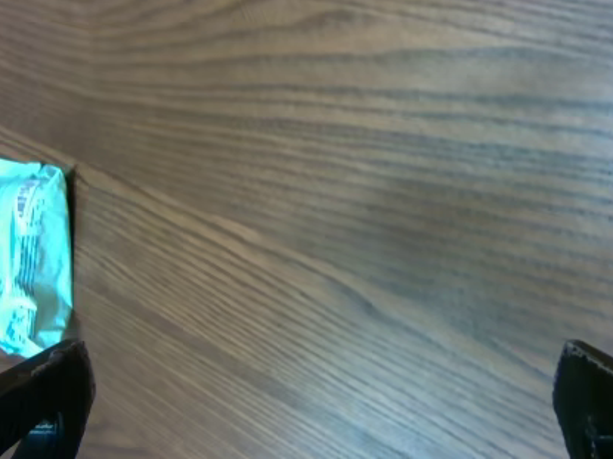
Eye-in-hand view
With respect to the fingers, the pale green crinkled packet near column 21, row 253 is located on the left.
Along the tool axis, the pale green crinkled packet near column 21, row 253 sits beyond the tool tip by 6.9 inches.
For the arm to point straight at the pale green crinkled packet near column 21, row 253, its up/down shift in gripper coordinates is 3.3 inches down.
